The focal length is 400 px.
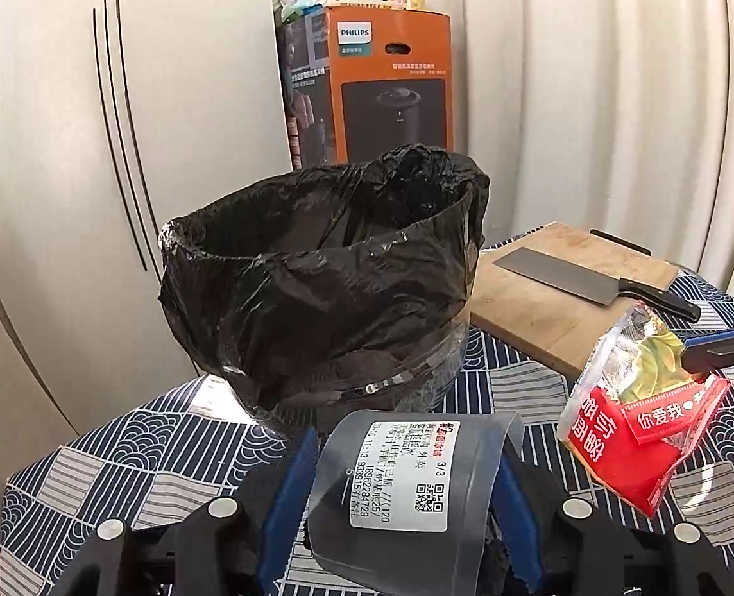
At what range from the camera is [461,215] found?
251mm

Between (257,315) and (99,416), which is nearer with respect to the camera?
(257,315)

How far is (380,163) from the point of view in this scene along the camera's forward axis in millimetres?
386

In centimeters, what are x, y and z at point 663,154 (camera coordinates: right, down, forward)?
(67.4, -35.6, 68.1)

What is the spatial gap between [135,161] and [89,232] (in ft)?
0.742

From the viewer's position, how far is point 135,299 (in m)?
1.026

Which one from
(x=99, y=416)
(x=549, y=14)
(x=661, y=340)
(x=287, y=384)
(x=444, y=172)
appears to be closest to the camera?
(x=661, y=340)

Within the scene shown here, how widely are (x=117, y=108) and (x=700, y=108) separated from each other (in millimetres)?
1390

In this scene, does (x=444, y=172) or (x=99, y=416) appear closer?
(x=444, y=172)

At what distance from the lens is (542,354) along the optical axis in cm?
36.9

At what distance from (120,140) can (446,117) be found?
94.5cm

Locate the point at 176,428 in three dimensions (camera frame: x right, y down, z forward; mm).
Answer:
(-192, 125, 344)

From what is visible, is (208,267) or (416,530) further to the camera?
(208,267)

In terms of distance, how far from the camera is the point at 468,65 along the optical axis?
1043mm

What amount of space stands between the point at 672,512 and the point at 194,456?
1.347ft

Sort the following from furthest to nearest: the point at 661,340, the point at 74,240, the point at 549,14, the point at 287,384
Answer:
the point at 74,240 → the point at 549,14 → the point at 287,384 → the point at 661,340

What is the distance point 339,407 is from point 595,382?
0.172 meters

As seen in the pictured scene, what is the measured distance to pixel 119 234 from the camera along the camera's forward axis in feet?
3.065

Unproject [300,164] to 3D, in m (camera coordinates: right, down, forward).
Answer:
(-0.210, -0.418, 1.178)

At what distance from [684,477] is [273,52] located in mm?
1300

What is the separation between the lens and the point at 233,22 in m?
0.881

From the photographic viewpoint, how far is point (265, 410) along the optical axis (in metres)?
0.273

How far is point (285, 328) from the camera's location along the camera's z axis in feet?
0.701
